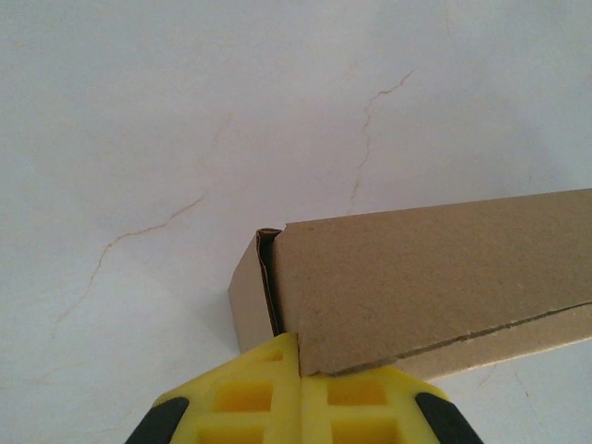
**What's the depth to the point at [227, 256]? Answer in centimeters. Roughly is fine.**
26 cm or so.

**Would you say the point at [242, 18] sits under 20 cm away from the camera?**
No.

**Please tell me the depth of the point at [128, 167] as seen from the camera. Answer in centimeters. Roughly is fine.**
It's roughly 26 cm from the lens.

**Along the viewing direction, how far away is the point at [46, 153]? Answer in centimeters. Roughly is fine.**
It's roughly 25 cm from the lens.

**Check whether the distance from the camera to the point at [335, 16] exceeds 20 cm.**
Yes.

